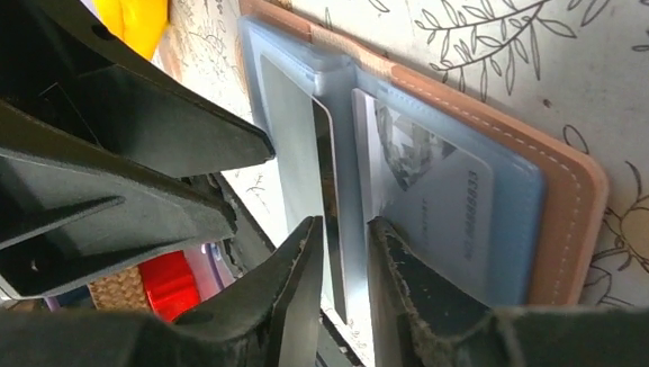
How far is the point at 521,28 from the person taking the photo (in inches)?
3.37

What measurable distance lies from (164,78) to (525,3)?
0.467 ft

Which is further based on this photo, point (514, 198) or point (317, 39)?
point (317, 39)

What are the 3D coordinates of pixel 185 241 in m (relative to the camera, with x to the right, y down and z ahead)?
(-0.046, 0.019, 0.162)

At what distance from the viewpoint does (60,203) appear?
16.0 cm

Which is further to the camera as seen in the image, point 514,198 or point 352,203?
point 352,203

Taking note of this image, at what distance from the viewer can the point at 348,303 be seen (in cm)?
19.2

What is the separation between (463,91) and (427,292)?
0.149 ft

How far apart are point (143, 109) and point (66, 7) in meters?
0.05

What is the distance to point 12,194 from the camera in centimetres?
16.2

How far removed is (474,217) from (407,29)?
0.05 meters

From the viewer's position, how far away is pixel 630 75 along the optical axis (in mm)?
71

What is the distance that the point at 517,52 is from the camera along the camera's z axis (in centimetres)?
8.8

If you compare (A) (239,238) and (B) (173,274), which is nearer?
(A) (239,238)

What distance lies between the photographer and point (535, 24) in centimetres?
8.3

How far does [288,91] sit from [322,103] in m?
0.02

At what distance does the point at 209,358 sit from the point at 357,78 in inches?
3.92

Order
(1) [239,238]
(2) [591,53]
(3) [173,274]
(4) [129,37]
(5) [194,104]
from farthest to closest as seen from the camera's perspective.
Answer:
(3) [173,274] → (1) [239,238] → (4) [129,37] → (5) [194,104] → (2) [591,53]

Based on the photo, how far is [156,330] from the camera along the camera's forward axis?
0.117 ft

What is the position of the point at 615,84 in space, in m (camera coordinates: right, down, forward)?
(0.046, -0.016, 0.074)

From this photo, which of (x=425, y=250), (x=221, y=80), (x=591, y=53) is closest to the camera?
(x=591, y=53)

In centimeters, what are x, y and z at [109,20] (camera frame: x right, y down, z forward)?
(-15.5, -11.7, 35.2)

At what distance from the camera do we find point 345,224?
0.16m
